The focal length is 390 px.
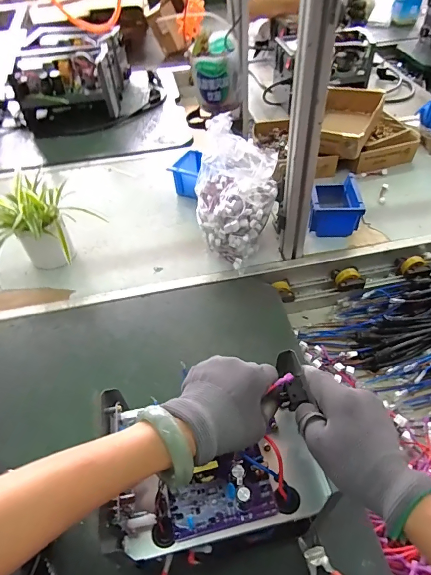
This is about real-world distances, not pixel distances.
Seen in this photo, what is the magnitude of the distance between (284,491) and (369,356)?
40.6 centimetres

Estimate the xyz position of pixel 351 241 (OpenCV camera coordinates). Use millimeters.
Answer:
(285, -94, 811)

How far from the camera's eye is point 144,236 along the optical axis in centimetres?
86.6

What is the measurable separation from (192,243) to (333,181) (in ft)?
1.377

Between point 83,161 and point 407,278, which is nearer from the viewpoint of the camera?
point 407,278

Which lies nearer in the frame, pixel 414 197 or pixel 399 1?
pixel 414 197

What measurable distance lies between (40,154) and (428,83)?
4.468 feet

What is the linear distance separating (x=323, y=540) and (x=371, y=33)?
2068 millimetres

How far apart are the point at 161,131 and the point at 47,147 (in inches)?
13.32

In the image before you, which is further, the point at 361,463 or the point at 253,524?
the point at 253,524

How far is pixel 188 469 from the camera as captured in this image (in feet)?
0.970

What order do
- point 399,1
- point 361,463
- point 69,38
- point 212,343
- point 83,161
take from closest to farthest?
1. point 361,463
2. point 212,343
3. point 83,161
4. point 69,38
5. point 399,1

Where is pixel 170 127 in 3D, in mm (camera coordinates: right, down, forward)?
(-134, -477, 1218)

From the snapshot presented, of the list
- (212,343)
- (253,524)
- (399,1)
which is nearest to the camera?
(253,524)

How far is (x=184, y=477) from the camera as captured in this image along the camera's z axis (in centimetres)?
29.3

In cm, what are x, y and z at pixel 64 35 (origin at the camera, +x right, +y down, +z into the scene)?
(-51.3, -85.1, 141.8)

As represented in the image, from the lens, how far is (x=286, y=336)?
667 millimetres

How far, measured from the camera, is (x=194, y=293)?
741 mm

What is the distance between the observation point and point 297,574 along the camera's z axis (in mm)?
415

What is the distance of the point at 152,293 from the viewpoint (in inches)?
29.65

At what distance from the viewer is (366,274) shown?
0.814m

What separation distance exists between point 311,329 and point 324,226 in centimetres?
22.1

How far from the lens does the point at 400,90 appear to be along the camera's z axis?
4.425ft
